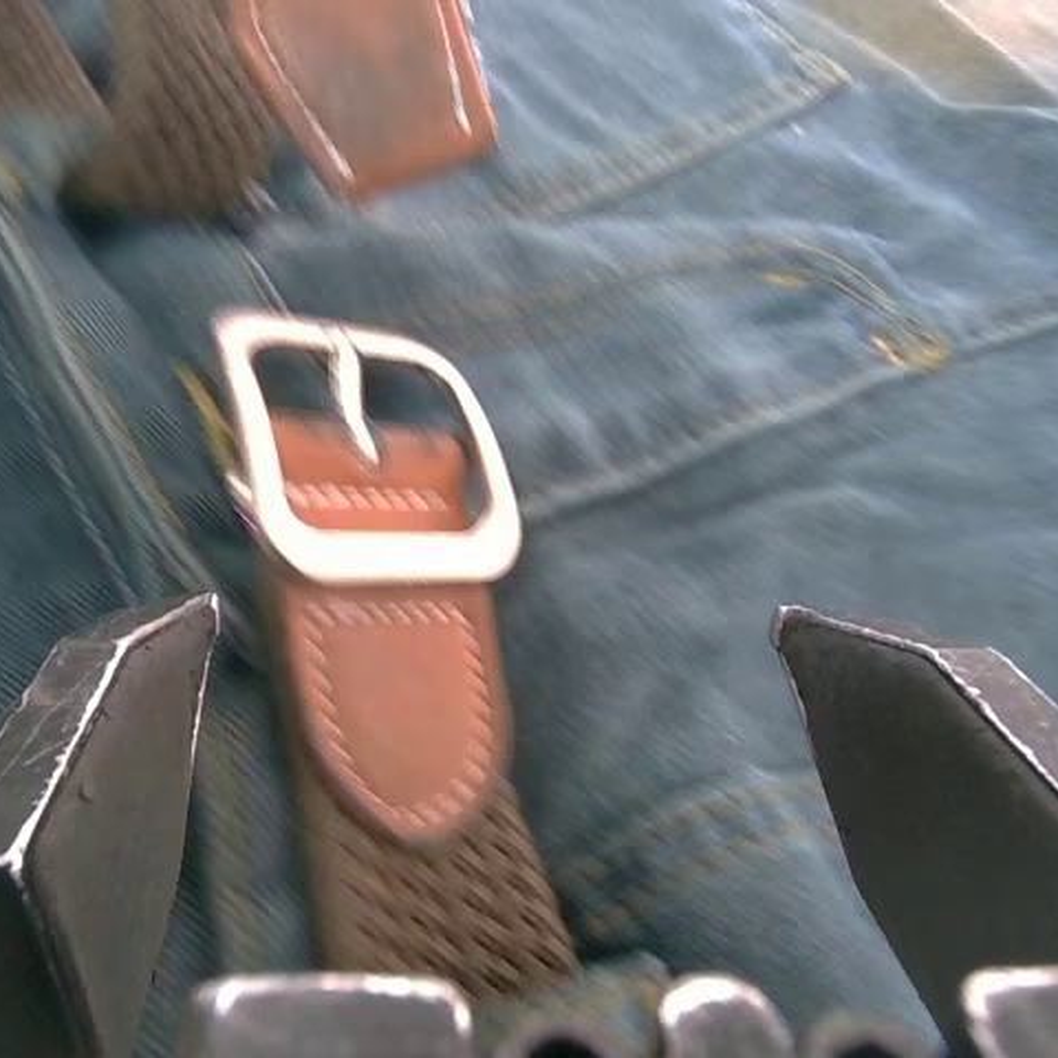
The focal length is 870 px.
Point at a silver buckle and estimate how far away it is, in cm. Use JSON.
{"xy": [329, 556], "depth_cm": 12.1}
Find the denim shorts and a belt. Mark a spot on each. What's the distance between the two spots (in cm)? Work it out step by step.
Denim shorts: pixel (785, 287), depth ~ 18.8 cm
Belt: pixel (380, 567), depth ~ 12.4 cm
Difference across the image ~ 10.2 cm
Depth difference = 18.8 - 12.4 = 6.4 cm
Total distance = sqrt(difference across the image**2 + depth difference**2) = sqrt(10.2**2 + 6.4**2) = 12.0 cm
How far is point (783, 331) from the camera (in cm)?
18.1
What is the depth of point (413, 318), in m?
0.16
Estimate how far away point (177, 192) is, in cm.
15.0
